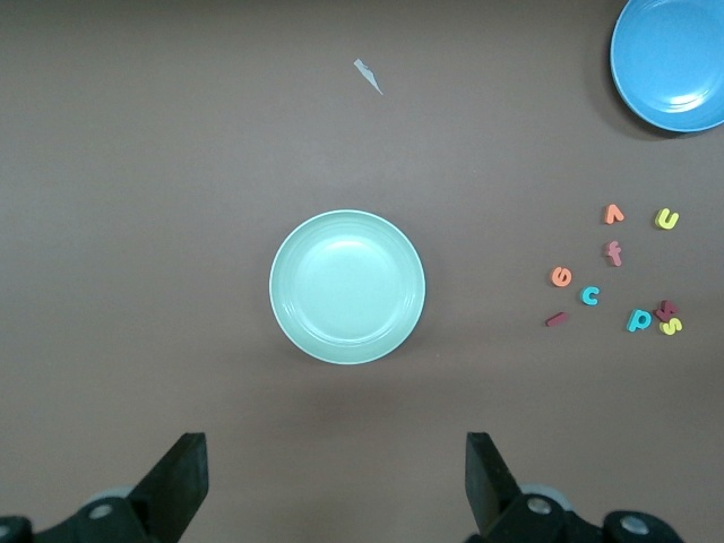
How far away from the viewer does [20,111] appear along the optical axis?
21.96 inches

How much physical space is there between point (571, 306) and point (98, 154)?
0.65 meters

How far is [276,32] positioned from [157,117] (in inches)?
7.36

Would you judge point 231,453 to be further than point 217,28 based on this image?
Yes

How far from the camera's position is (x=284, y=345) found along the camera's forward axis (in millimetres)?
587

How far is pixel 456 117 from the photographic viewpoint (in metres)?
0.56

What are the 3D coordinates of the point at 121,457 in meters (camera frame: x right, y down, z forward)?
(-0.336, 0.249, 0.598)

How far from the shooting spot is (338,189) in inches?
22.47

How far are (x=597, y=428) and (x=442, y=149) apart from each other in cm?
43.6

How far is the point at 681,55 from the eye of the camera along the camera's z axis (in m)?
0.55

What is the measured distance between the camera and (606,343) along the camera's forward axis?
59.2 centimetres

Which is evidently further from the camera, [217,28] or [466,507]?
[466,507]

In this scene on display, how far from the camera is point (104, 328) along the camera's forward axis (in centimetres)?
58.3

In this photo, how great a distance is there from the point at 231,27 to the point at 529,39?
381mm

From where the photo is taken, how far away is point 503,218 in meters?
0.58

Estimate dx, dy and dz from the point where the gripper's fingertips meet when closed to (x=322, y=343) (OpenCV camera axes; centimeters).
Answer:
(-4.5, 2.5, 40.7)

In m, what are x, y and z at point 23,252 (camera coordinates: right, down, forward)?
(-0.452, -0.031, 0.573)

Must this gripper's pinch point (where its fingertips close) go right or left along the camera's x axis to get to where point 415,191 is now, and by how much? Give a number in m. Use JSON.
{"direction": "right", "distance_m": 0.076}

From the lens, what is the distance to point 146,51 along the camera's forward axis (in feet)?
1.82

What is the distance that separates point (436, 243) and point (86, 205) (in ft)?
1.51

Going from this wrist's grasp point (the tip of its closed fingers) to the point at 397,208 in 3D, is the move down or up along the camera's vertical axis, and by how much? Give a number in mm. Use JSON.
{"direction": "up", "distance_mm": 151}

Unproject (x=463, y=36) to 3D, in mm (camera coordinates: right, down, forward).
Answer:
(125, -306, 556)

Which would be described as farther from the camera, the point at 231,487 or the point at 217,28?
the point at 231,487

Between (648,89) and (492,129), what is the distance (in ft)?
0.67

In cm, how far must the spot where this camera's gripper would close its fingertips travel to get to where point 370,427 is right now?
45.7
